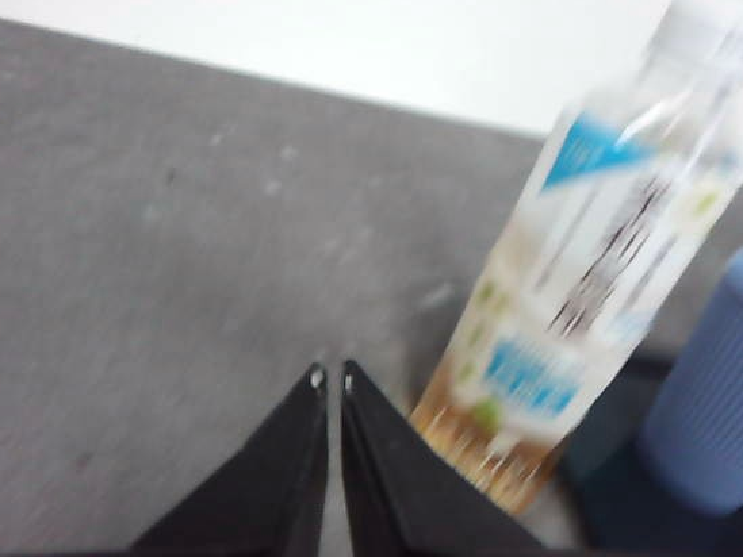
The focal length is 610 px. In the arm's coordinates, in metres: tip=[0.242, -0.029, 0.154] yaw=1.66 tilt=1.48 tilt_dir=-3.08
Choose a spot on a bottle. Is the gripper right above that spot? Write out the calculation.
Bottle: at (639, 168)
Spot straight below the gripper: below the picture
Gap right in the picture ~ 0.087 m
Gap up in the picture ~ 0.083 m
Picture right, in the arm's axes = (cos(yaw), sin(yaw)) = (cos(1.66), sin(1.66)) = (-0.089, 0.996)
Picture up, in the arm's axes = (-sin(yaw), cos(yaw)) = (-0.996, -0.089)
Move = gap right * picture right + gap up * picture up = 0.087 * (-0.089, 0.996) + 0.083 * (-0.996, -0.089) = (-0.090, 0.079) m
New position = tip + move = (0.242, -0.029) + (-0.090, 0.079) = (0.152, 0.050) m
Length of the move = sqrt((-0.090)**2 + 0.079**2) = 0.120 m
Lined up (within 0.02 m)? 0.120 >= 0.02, so no
